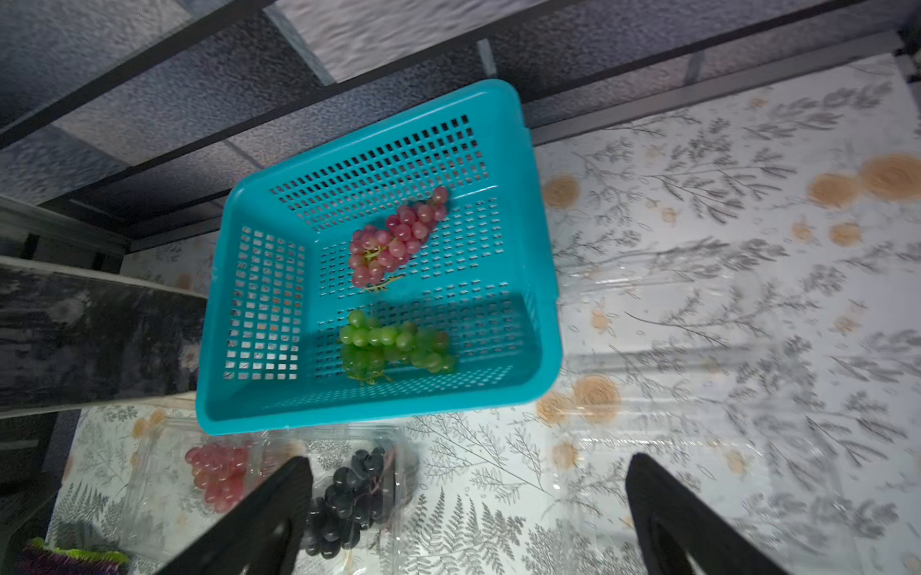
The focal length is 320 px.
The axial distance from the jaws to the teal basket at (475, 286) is 259 millimetres.
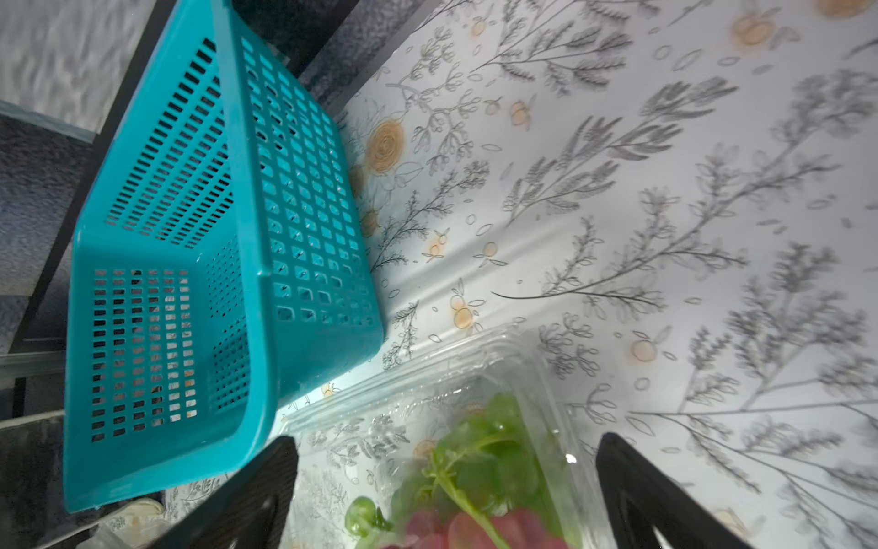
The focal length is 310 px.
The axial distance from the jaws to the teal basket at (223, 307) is 237 millimetres.
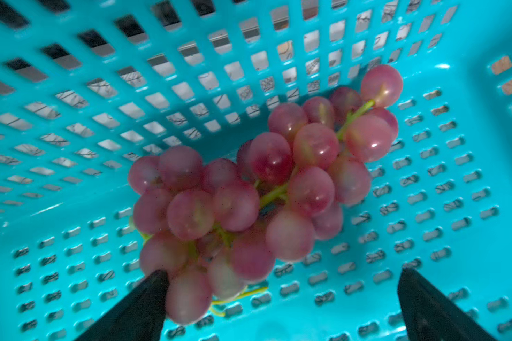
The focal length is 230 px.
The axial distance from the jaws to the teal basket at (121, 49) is 18 millimetres.
